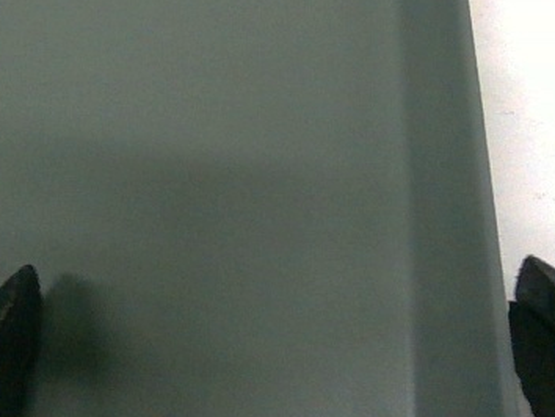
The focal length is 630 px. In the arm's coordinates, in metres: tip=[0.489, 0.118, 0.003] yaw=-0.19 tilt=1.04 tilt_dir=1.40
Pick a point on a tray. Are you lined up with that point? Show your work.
Tray: at (130, 41)
Spot straight below the gripper: (267, 287)
Offset right in the picture ≈ -0.026 m
Offset up in the picture ≈ 0.049 m
Picture right, in the arm's axes = (cos(yaw), sin(yaw)) = (cos(-0.19), sin(-0.19)) = (0.982, -0.189)
Picture up, in the arm's axes = (-sin(yaw), cos(yaw)) = (0.189, 0.982)
Move = offset right × picture right + offset up × picture up = -0.026 × (0.982, -0.189) + 0.049 × (0.189, 0.982) = (-0.016, 0.053) m
Target = tip + move = (0.489, 0.118) + (-0.016, 0.053) = (0.473, 0.171) m
Distance to move = √((-0.016)² + 0.053²) = 0.055 m
Lined up (within 0.02 m)? 0.055 ≥ 0.02, so no
